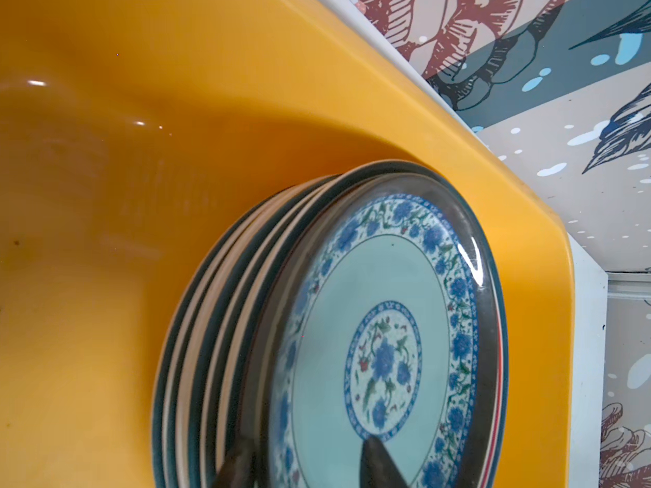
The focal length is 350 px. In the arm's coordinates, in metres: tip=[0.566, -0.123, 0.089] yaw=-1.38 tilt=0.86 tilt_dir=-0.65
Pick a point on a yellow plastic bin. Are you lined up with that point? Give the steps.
Yellow plastic bin: at (60, 109)
Spot straight below the gripper: (282, 443)
Gap right in the image ~ -0.051 m
Gap up in the image ~ 0.095 m
Image right, in the arm's axes = (cos(yaw), sin(yaw)) = (cos(-1.38), sin(-1.38)) = (0.190, -0.982)
Image up, in the arm's axes = (-sin(yaw), cos(yaw)) = (0.982, 0.190)
Move = gap right * image right + gap up * image up = -0.051 * (0.190, -0.982) + 0.095 * (0.982, 0.190) = (0.084, 0.068) m
New position = tip + move = (0.566, -0.123) + (0.084, 0.068) = (0.650, -0.055) m
Distance to move = sqrt(0.084**2 + 0.068**2) = 0.108 m
Lined up (within 0.02 m)? 0.108 >= 0.02, so no
